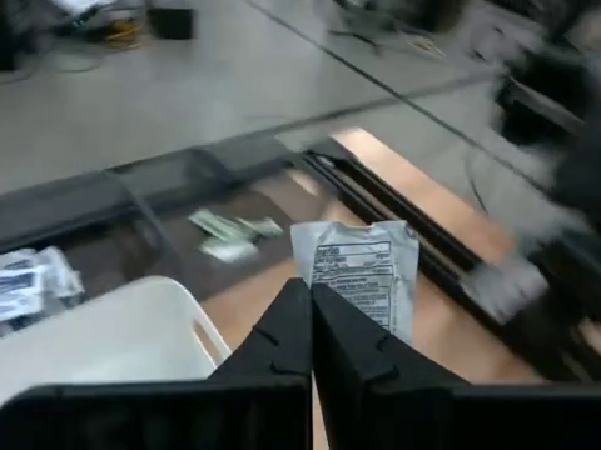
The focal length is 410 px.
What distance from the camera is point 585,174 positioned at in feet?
0.73

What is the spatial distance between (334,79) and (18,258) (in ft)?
9.67

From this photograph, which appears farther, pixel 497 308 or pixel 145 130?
pixel 145 130

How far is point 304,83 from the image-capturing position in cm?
286.7

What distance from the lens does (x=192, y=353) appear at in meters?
0.33

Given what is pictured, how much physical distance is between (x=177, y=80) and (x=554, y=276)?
99.79 inches

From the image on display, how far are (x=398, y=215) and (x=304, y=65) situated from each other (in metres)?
2.79

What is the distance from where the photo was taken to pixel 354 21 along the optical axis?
156.96 inches

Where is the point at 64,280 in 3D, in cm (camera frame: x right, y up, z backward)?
(-21.4, -5.1, -35.2)

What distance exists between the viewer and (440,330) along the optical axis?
0.45 m

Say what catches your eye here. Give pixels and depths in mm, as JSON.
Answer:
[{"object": "white tray", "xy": [73, 344], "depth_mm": 282}]

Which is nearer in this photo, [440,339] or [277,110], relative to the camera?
[440,339]

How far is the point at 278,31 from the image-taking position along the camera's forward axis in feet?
11.42

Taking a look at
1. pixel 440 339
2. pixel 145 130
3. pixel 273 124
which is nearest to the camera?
pixel 440 339

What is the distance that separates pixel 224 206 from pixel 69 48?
2.67 metres

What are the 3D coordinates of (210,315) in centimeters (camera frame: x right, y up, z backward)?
(-8.9, -9.0, -39.7)

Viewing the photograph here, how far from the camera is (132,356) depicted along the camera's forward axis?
13.51 inches

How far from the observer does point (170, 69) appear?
8.510 feet
